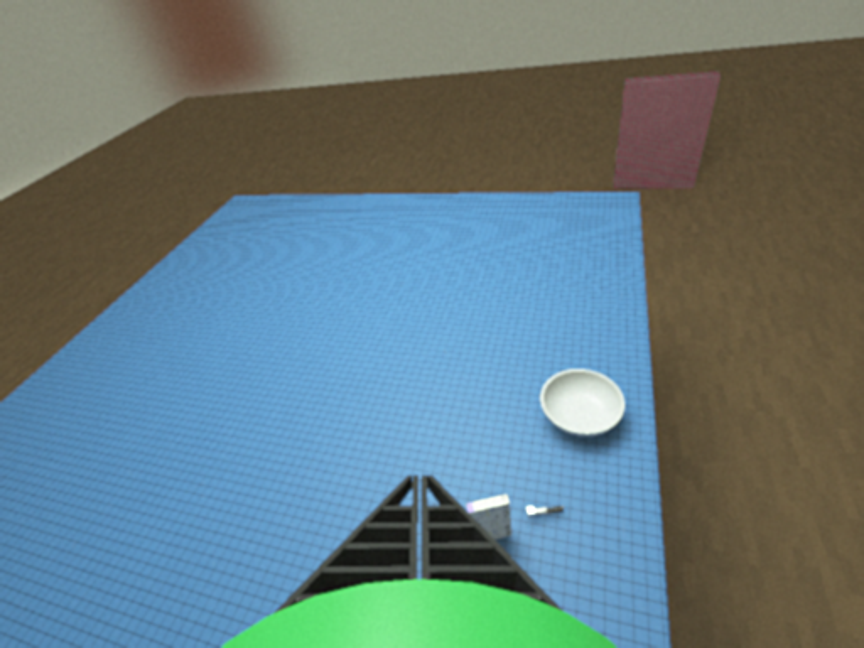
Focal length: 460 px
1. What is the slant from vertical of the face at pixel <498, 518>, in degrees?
0
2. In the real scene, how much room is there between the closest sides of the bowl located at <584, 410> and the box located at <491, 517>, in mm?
132
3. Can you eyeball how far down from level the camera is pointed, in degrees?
42
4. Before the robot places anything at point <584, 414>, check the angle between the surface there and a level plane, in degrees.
0
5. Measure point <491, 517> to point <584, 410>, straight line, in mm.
216
